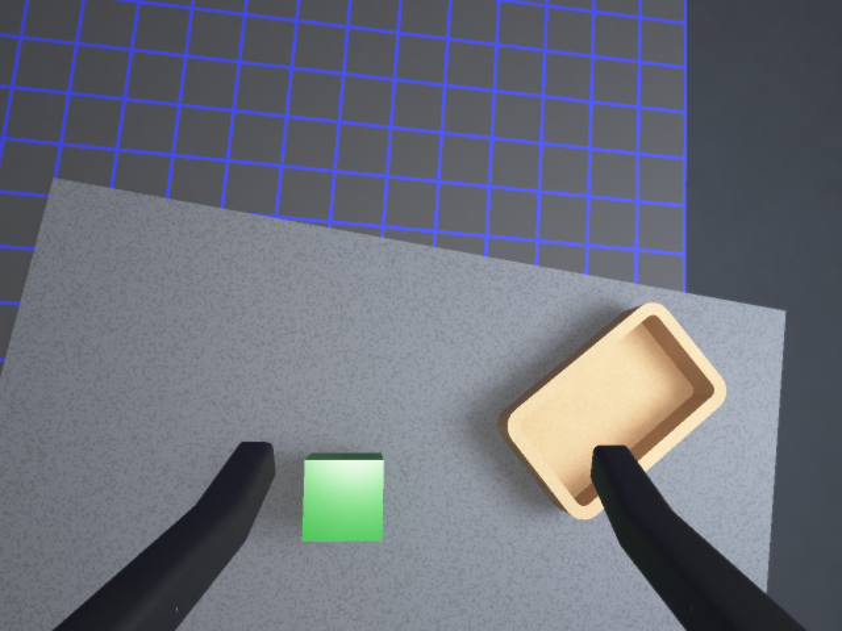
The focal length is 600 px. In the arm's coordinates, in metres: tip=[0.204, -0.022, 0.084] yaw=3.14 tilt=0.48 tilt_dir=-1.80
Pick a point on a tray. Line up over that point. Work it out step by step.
Tray: pixel (612, 404)
Spot straight below the gripper: (396, 429)
Error right in the picture ≈ 0.121 m
Error up in the picture ≈ 0.014 m
Picture right, in the arm's axes = (cos(yaw), sin(yaw)) = (cos(3.14), sin(3.14)) = (-1.000, 0.002)
Picture up, in the arm's axes = (-sin(yaw), cos(yaw)) = (-0.002, -1.000)
Move = error right * picture right + error up * picture up = 0.121 * (-1.000, 0.002) + 0.014 * (-0.002, -1.000) = (-0.121, -0.014) m
Target = tip + move = (0.204, -0.022) + (-0.121, -0.014) = (0.083, -0.036) m
Distance to move = sqrt((-0.121)^2 + (-0.014)^2) = 0.122 m
Already lined up (within 0.02 m)? 0.122 >= 0.02, so no
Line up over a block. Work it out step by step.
Block: pixel (342, 497)
Spot straight below the gripper: (396, 429)
Error right in the picture ≈ -0.027 m
Error up in the picture ≈ -0.030 m
Picture right, in the arm's axes = (cos(yaw), sin(yaw)) = (cos(3.14), sin(3.14)) = (-1.000, 0.002)
Picture up, in the arm's axes = (-sin(yaw), cos(yaw)) = (-0.002, -1.000)
Move = error right * picture right + error up * picture up = -0.027 * (-1.000, 0.002) + (-0.030) * (-0.002, -1.000) = (0.027, 0.030) m
Target = tip + move = (0.204, -0.022) + (0.027, 0.030) = (0.231, 0.008) m
Distance to move = sqrt(0.027^2 + 0.030^2) = 0.040 m
Already lined up (within 0.02 m)? 0.040 >= 0.02, so no
